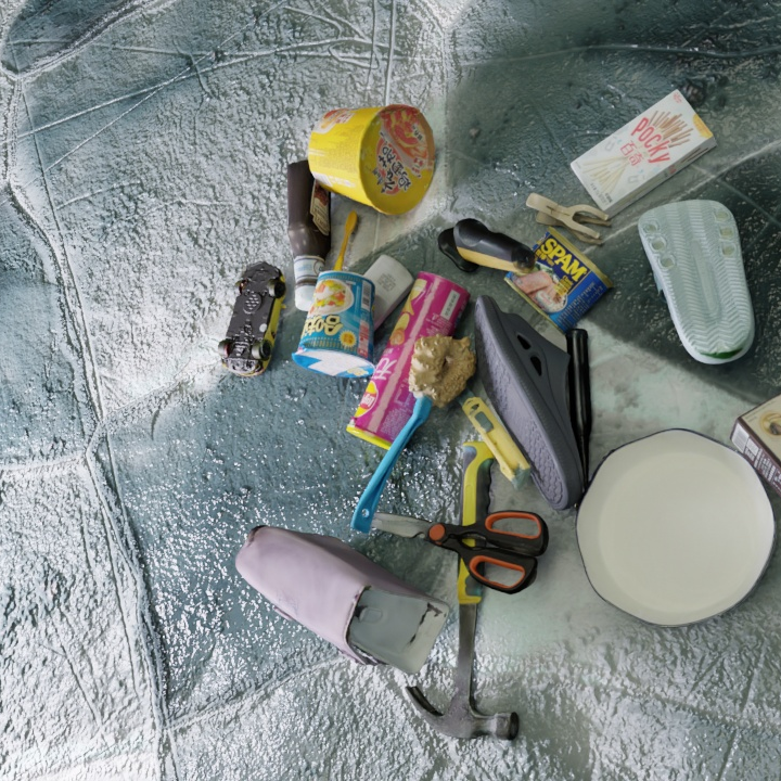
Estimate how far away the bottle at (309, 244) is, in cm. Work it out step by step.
Edges: (307, 161), (307, 310)
Real size parallel to the image plane ≈ 19.4 cm
Size in the image = 310 - 161 = 149 px
Focal length ≈ 1000 px
Distance from the camera = focal length * real size / size in the image = 1000 * 19.4 / 149 = 130.2 cm
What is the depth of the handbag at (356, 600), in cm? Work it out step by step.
Edges: (245, 539), (431, 650)
Real size parallel to the image plane ≈ 23.1 cm
Size in the image = sqrt((431 - 245)^2 + (650 - 539)^2) = 217 px
Distance from the camera = focal length * real size / size in the image = 1000 * 23.1 / 217 = 106.5 cm
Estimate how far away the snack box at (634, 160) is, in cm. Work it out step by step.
Edges: (587, 193), (698, 115)
Real size parallel to the image plane ≈ 16.2 cm
Size in the image = sqrt((698 - 587)^2 + (193 - 115)^2) = 136 px
Distance from the camera = focal length * real size / size in the image = 1000 * 16.2 / 136 = 119.1 cm
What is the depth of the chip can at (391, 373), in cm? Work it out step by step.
Edges: (446, 279), (371, 443)
Real size parallel to the image plane ≈ 21.6 cm
Size in the image = sqrt((446 - 371)^2 + (443 - 279)^2) = 180 px
Distance from the camera = focal length * real size / size in the image = 1000 * 21.6 / 180 = 120.0 cm
